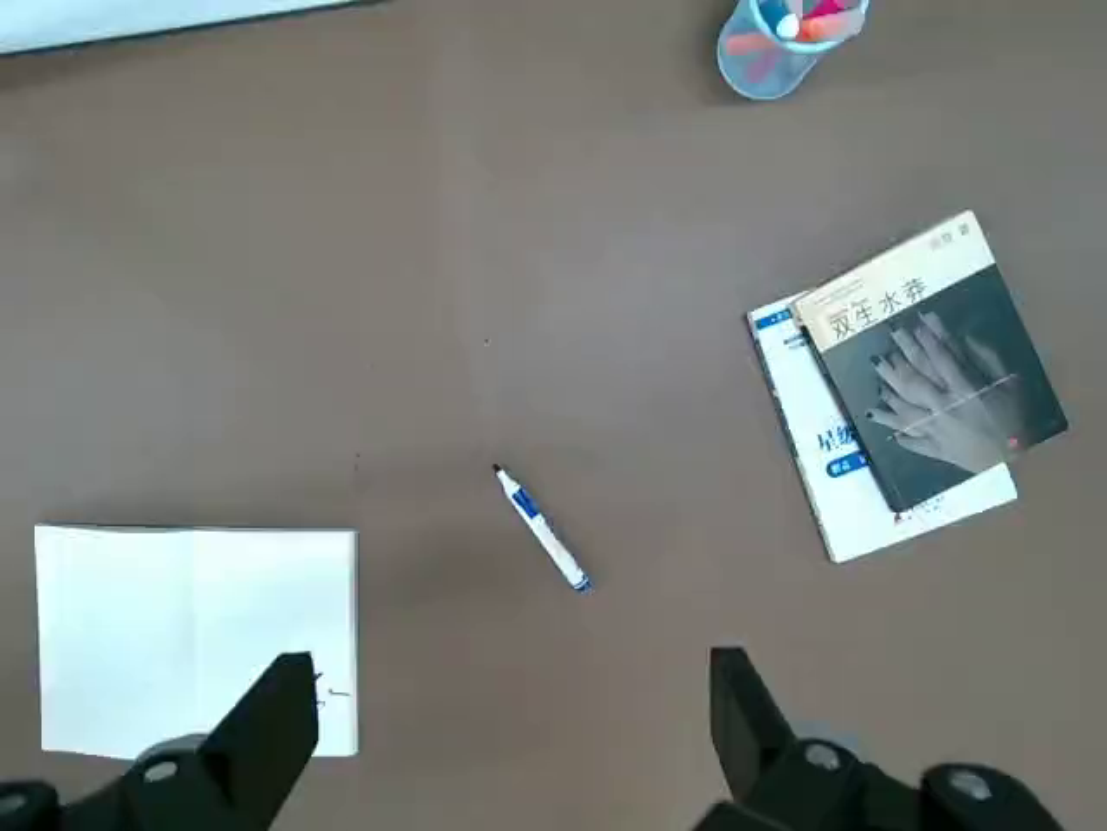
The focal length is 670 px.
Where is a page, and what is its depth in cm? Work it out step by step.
Pixel: (274, 589)
Endpoints: (198, 643), (356, 642)
Size in the image = √((356 - 198)² + (643 - 642)²) = 158 px
Real size ≈ 14.3 cm
Depth = focal length × real size / size in the image = 670 × 14.3 / 158 = 60.6 cm
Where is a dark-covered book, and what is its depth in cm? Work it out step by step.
Pixel: (921, 338)
Endpoints: (880, 256), (985, 469)
Size in the image = √((985 - 880)² + (469 - 256)²) = 237 px
Real size ≈ 20.8 cm
Depth = focal length × real size / size in the image = 670 × 20.8 / 237 = 58.8 cm
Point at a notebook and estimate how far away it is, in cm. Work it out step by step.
Pixel: (163, 622)
Endpoints: (39, 642), (354, 639)
Size in the image = √((354 - 39)² + (642 - 639)²) = 315 px
Real size ≈ 28.9 cm
Depth = focal length × real size / size in the image = 670 × 28.9 / 315 = 61.5 cm
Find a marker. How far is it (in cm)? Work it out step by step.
Pixel: (521, 501)
Endpoints: (495, 464), (586, 591)
Size in the image = √((586 - 495)² + (591 - 464)²) = 156 px
Real size ≈ 13.9 cm
Depth = focal length × real size / size in the image = 670 × 13.9 / 156 = 59.7 cm
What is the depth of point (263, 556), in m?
0.60
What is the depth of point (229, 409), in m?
0.60
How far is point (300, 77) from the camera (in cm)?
58.3
